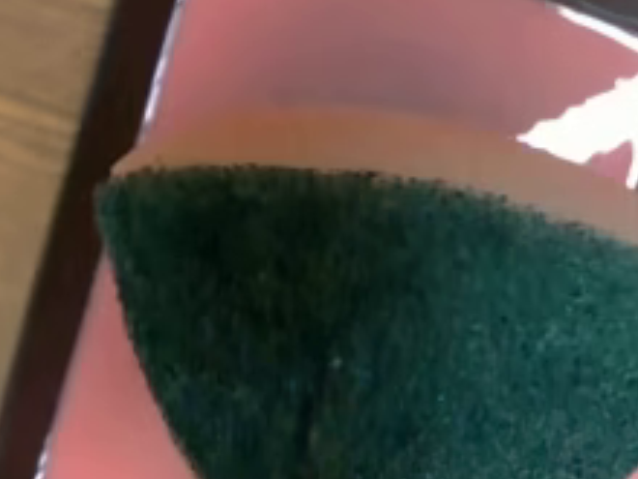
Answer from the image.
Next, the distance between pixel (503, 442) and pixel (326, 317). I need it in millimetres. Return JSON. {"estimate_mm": 19}
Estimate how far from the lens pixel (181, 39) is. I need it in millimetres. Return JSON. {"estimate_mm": 331}
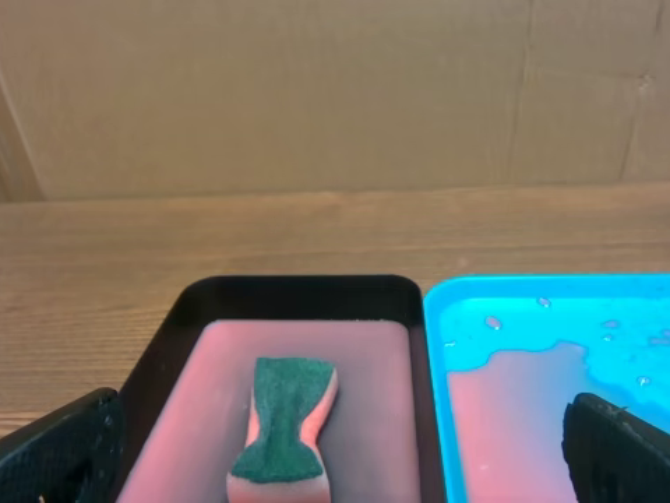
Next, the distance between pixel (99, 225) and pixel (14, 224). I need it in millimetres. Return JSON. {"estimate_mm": 128}
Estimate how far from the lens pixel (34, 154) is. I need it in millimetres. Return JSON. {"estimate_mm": 649}
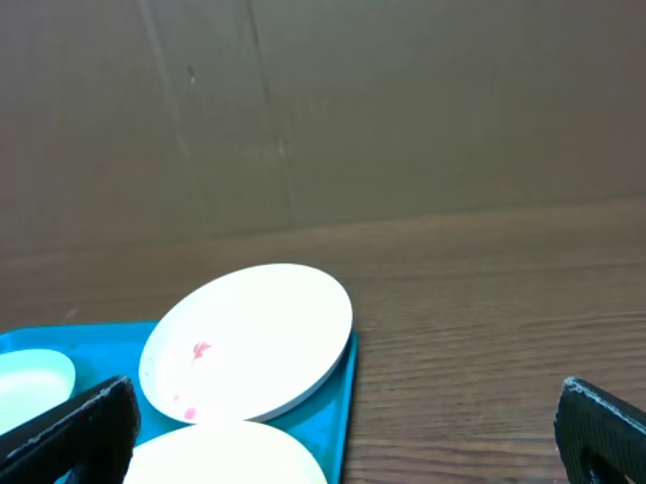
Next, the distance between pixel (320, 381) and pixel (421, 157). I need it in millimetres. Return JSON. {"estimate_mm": 366}
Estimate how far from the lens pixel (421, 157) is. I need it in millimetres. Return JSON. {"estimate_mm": 585}
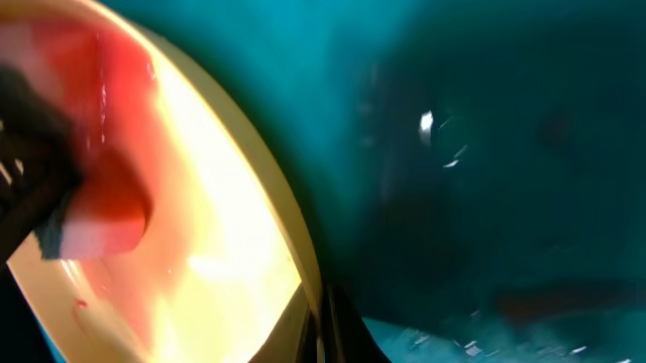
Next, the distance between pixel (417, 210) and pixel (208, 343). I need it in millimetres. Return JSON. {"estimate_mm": 105}
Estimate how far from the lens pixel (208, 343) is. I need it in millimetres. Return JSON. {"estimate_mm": 132}
